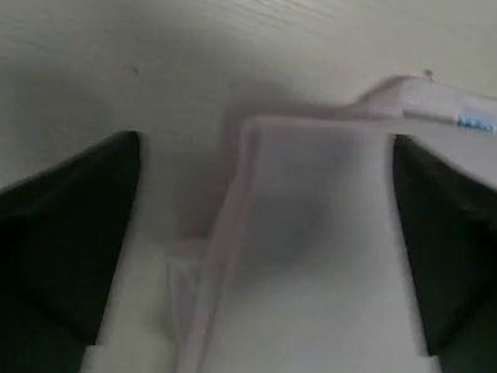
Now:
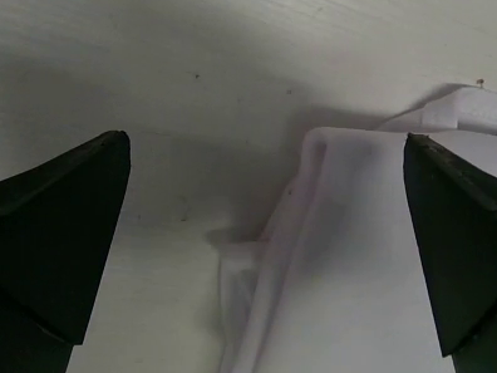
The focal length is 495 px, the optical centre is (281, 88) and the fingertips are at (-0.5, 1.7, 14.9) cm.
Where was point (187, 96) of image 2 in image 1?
[128, 91]
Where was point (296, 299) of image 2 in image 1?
[235, 294]
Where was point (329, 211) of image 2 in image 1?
[266, 203]
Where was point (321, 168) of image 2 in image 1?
[257, 159]
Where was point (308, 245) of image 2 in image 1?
[247, 242]
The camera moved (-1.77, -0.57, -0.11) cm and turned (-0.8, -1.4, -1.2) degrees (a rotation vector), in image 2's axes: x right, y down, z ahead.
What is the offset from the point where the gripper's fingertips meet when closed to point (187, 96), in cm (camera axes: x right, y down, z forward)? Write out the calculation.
Same point in image 1: (128, 91)
Lens distortion: small
Without the rotation = (128, 91) rotated by (0.8, 1.4, 1.2) degrees = (141, 81)
Disparity in x = 141 − 187 = -46 px
Pixels from centre = 141 − 281 = -140 px
Depth = (focal length × move right − pixels from centre × move ahead) / disparity = (495 × (-1.77) − (-140) × (-0.11)) / (-46) = (-876.15 − 15.4) / (-46) = -891.55 / (-46) = 19.4 cm
Right of the camera = (x − centre x) × depth / focal length = (187 − 281) × 19.4 / 495 = -3.7 cm
Down from the camera = (y − centre y) × depth / focal length = (96 − 88) × 19.4 / 495 = 0.3 cm
Offset = (right, down, depth) − fingertips = (-3.7, 0.3, 19.4) − (-0.5, 1.7, 14.9) = (-3.2, -1.4, 4.5) cm
Is that point where the fingertips would close? no
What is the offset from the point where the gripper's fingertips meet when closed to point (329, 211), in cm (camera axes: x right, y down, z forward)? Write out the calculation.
Same point in image 1: (266, 203)
Lens distortion: small
Without the rotation = (266, 203) rotated by (0.8, 1.4, 1.2) degrees = (276, 195)
Disparity in x = 276 − 329 = -53 px
Pixels from centre = 276 − 281 = -5 px
Depth = (focal length × move right − pixels from centre × move ahead) / disparity = (495 × (-1.77) − (-5) × (-0.11)) / (-53) = (-876.15 − 0.55) / (-53) = -876.7 / (-53) = 16.5 cm
Right of the camera = (x − centre x) × depth / focal length = (329 − 281) × 16.5 / 495 = 1.6 cm
Down from the camera = (y − centre y) × depth / focal length = (211 − 88) × 16.5 / 495 = 4.1 cm
Offset = (right, down, depth) − fingertips = (1.6, 4.1, 16.5) − (-0.5, 1.7, 14.9) = (2.1, 2.4, 1.6) cm
Is that point where the fingertips would close? no
